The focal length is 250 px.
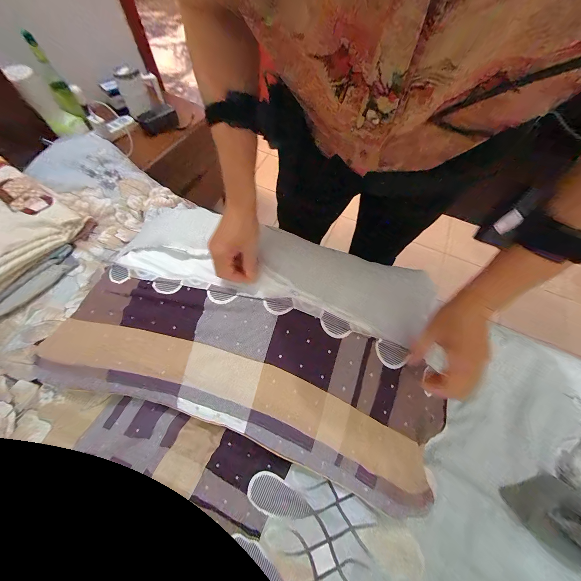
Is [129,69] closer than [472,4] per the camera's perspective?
No

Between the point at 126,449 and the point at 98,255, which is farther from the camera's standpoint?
the point at 98,255

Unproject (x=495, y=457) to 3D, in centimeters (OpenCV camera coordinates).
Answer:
(35.3, 28.7, 42.4)

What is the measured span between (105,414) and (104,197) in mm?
540

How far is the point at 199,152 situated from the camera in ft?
3.36

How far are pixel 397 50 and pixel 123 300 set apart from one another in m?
0.47

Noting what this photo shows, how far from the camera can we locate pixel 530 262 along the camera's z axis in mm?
293

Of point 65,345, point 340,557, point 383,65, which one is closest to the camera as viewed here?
point 383,65

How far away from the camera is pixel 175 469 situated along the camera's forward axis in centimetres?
41.4

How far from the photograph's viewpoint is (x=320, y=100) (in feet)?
0.73

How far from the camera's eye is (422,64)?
0.510 feet

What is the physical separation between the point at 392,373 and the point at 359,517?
231 mm

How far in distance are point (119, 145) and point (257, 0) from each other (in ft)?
2.96

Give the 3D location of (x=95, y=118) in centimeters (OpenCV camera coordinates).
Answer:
(-61.7, -54.3, 78.1)

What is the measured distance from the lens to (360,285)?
432 millimetres

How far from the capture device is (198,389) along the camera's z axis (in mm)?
398

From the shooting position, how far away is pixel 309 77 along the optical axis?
20.6cm

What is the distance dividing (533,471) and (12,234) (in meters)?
1.09

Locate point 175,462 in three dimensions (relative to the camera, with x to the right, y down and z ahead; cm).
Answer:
(-19.5, 29.3, 41.9)

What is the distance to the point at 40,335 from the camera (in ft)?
1.65

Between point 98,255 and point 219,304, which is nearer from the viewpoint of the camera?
point 219,304

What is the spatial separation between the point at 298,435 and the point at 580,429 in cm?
50.5

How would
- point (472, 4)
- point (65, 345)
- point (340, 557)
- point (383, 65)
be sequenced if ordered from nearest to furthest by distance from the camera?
1. point (472, 4)
2. point (383, 65)
3. point (340, 557)
4. point (65, 345)
